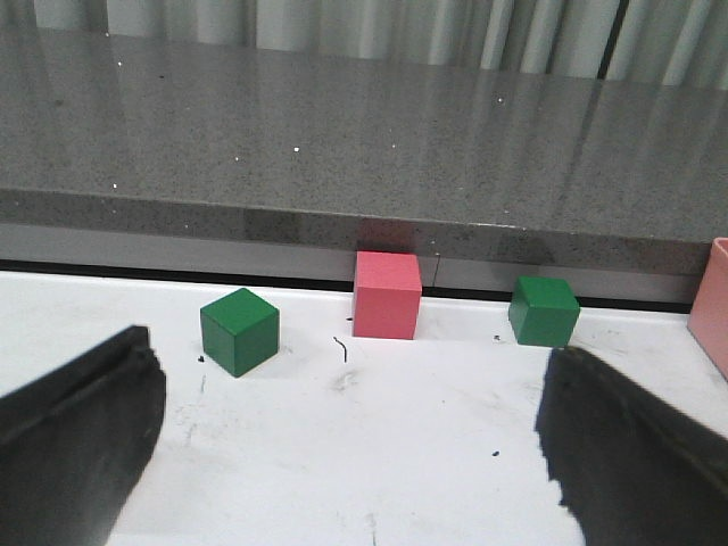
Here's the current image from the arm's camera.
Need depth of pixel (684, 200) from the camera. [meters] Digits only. 0.635
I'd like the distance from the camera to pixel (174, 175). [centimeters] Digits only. 57.3
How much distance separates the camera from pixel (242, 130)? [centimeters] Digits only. 69.2
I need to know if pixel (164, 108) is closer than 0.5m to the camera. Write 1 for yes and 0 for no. 0
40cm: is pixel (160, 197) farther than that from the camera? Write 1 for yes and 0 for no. 1
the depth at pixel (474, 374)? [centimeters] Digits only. 50.1
